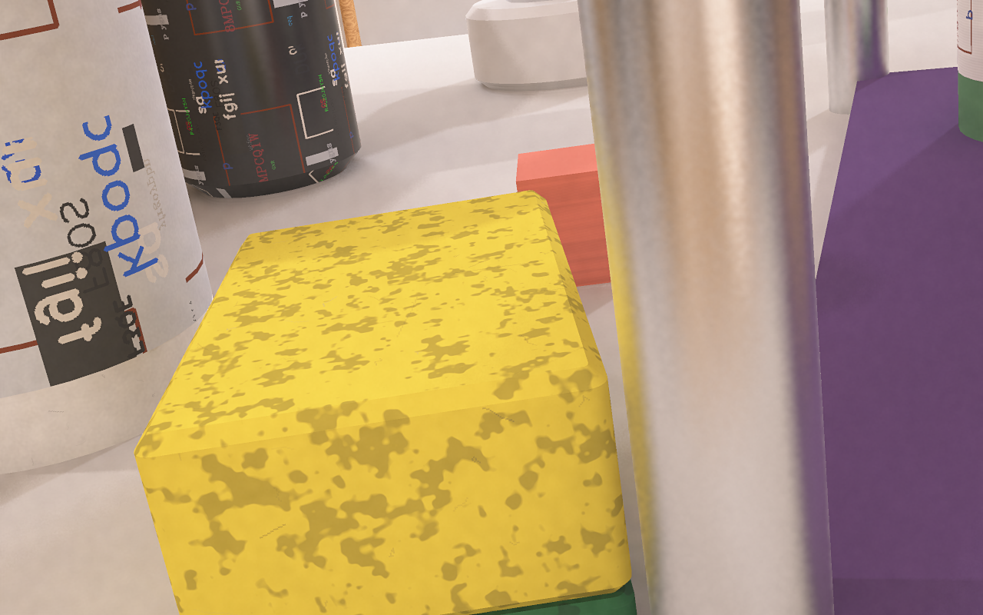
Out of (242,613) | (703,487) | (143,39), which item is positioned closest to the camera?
(703,487)

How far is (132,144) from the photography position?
0.221 metres

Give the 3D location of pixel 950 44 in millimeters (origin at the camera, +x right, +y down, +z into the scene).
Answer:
(181, -104, 468)

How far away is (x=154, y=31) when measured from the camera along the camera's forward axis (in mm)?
387

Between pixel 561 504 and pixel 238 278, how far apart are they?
7.4 centimetres

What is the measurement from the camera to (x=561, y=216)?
0.866ft

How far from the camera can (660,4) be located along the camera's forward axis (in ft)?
0.318

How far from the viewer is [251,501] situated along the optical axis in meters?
0.138

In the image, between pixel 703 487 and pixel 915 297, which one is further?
pixel 915 297

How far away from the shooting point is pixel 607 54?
102 mm

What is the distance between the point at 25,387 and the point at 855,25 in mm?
274

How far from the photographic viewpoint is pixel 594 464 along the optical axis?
13.8 cm

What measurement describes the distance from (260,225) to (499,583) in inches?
9.40

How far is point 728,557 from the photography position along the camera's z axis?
115mm

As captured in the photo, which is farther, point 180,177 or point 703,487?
point 180,177

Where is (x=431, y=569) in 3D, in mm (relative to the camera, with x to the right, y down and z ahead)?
(-7, 31, 142)

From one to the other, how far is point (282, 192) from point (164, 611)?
0.246 meters

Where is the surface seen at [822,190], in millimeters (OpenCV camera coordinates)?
(87, -31, 311)

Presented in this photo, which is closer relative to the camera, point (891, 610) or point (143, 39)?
point (891, 610)

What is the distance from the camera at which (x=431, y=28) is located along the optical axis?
224.8cm

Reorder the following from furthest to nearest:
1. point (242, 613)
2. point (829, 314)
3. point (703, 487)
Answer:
1. point (829, 314)
2. point (242, 613)
3. point (703, 487)

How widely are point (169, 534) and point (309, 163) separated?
26.8 centimetres

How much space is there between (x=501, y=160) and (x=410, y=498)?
268 millimetres
